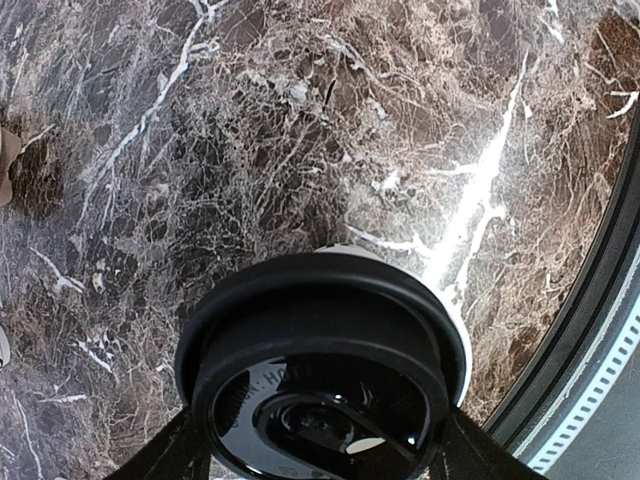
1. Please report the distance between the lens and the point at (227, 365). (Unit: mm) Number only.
74
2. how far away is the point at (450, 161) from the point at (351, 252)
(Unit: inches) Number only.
3.4
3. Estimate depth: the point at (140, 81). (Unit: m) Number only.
0.204
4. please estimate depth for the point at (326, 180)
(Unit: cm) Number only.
21.0
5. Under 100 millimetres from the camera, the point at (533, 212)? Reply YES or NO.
NO
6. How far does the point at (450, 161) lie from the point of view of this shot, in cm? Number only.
20.3
